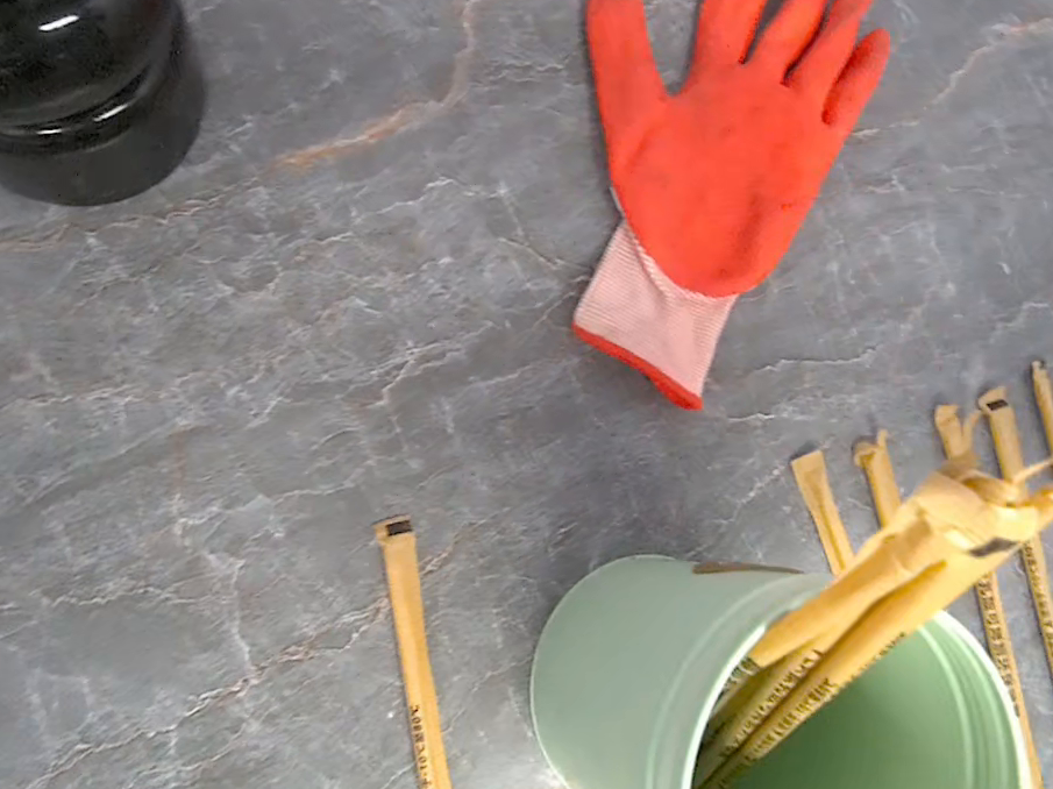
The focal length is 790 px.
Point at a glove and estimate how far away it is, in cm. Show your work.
Position in the image: (721, 155)
Edges: (595, 79), (812, 199)
Size in pixels = √((812 - 595)² + (199 - 79)²) = 248 px
Actual size ≈ 11.3 cm
Depth = focal length × actual size / size in pixels = 790 × 11.3 / 248 = 36.0 cm
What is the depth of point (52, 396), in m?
0.287
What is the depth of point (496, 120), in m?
0.342
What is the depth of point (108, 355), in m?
0.293
